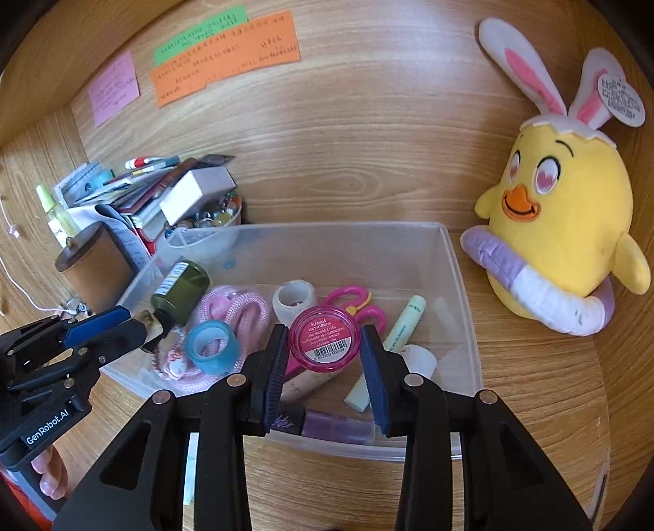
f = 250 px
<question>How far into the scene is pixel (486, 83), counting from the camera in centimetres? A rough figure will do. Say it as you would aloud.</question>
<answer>Sixteen centimetres</answer>
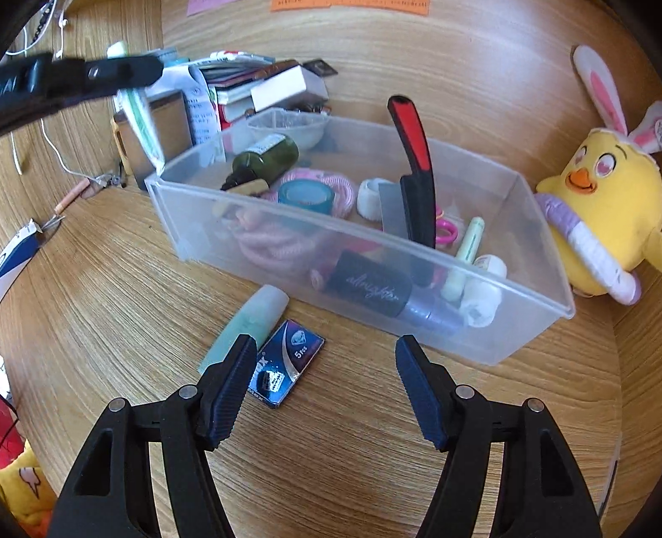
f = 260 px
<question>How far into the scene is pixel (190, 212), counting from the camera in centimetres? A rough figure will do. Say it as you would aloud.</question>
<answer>Fourteen centimetres</answer>
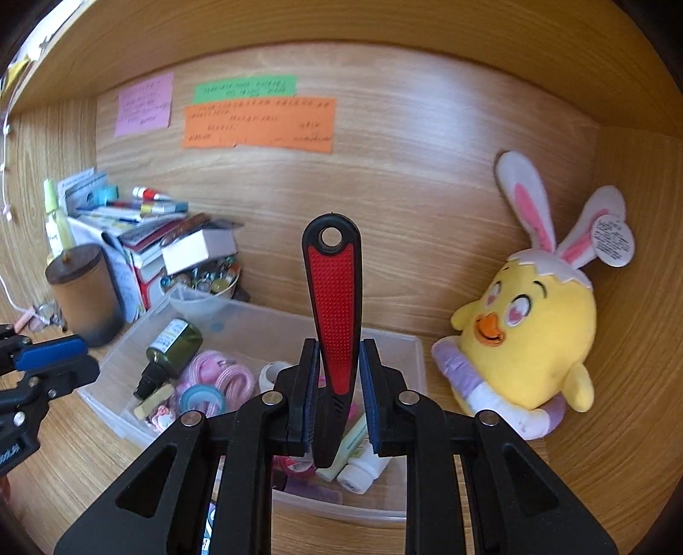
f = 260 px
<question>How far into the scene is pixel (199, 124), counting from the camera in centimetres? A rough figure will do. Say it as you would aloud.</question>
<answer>Twenty-six centimetres</answer>
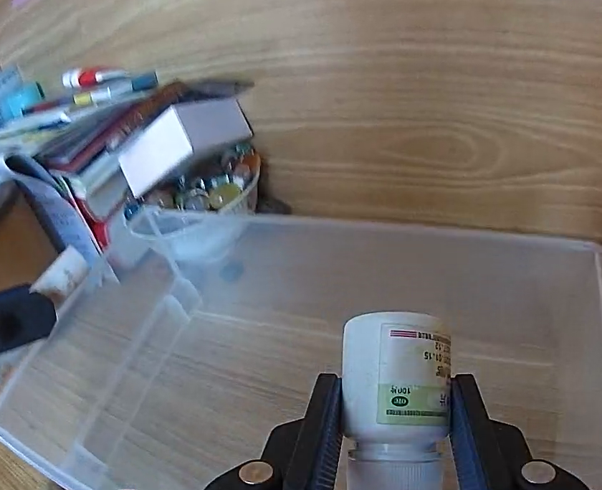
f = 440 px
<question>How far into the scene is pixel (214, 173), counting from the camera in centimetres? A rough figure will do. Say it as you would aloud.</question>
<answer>Thirty-one centimetres</answer>
